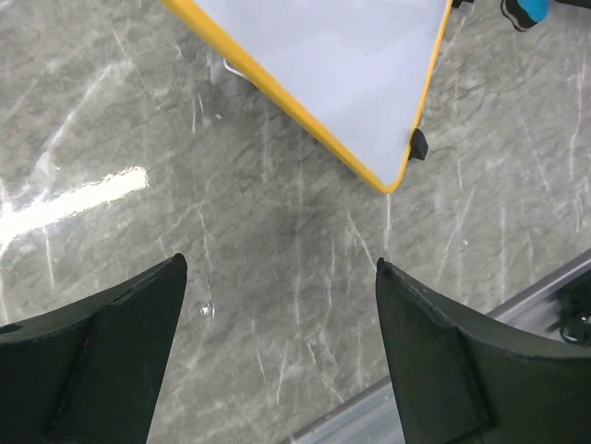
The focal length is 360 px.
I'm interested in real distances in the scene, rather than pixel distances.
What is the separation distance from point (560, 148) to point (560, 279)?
0.442 ft

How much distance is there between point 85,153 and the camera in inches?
9.66

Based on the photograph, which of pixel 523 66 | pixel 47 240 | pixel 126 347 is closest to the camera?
pixel 126 347

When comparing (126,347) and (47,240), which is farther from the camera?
(47,240)

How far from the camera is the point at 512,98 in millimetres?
347

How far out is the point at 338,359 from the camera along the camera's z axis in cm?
30.3

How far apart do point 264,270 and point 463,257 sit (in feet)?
0.617

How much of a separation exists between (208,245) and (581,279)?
14.92 inches

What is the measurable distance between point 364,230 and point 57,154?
0.234 meters

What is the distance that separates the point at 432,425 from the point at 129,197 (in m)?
0.234

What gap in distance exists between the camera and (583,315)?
0.365m

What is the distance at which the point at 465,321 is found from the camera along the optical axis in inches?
3.39

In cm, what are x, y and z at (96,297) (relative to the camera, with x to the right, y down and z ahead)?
(-5.3, 2.0, 9.7)

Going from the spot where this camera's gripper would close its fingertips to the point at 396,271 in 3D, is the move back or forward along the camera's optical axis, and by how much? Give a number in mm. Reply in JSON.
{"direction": "back", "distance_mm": 19}

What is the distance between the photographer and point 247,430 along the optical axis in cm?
28.3

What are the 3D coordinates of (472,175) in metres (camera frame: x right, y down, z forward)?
(0.166, -0.046, 0.336)

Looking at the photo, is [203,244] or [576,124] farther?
[576,124]

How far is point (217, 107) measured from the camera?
0.884ft

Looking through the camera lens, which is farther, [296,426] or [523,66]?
[523,66]

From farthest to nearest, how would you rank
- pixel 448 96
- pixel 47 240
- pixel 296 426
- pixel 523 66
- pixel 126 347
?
pixel 523 66, pixel 448 96, pixel 296 426, pixel 47 240, pixel 126 347

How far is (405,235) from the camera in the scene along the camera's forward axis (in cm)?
31.7

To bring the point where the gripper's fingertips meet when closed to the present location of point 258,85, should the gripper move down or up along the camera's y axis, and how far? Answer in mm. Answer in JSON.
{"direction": "up", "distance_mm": 77}

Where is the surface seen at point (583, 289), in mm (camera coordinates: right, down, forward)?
(297, 66, 367)

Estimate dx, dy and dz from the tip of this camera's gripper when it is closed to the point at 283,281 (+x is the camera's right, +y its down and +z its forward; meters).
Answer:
(-0.002, 0.028, 0.138)

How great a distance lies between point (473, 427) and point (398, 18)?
0.238m

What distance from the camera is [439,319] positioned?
3.44 inches

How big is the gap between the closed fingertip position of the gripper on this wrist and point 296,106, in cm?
7.6
